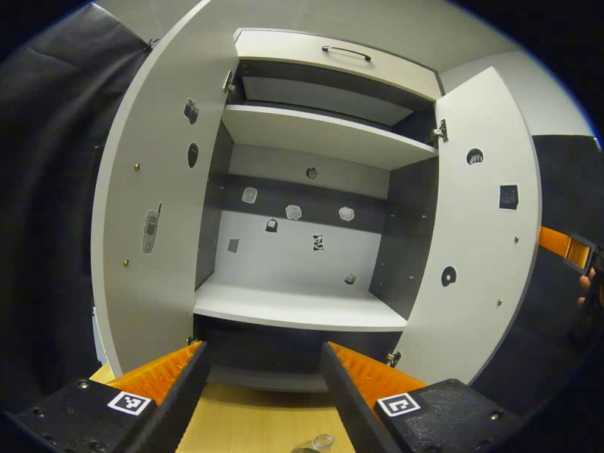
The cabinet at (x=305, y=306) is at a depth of 46.6 centimetres.
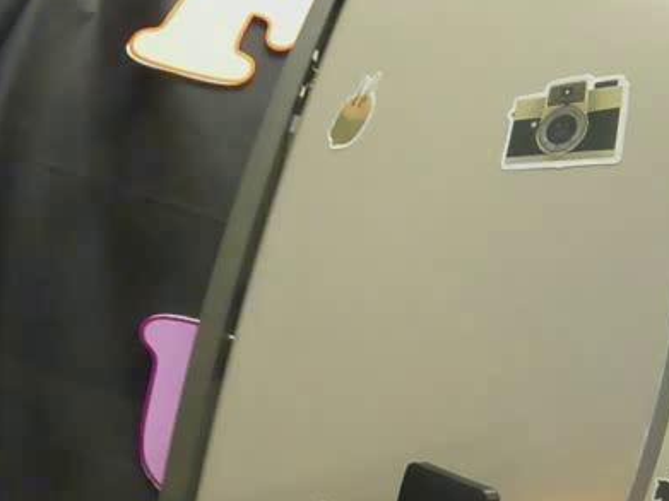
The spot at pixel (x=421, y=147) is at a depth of 21.8 centimetres.
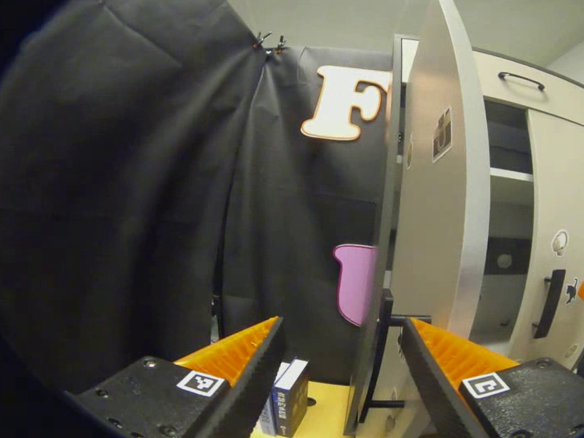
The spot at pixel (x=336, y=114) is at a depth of 65.4 centimetres.
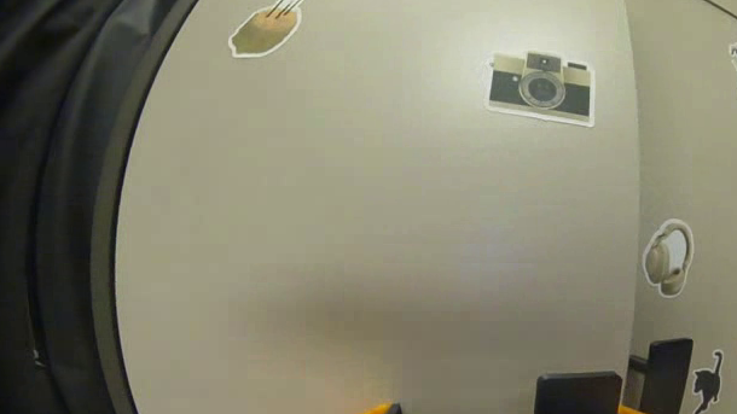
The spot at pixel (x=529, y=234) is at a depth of 13.3 centimetres.
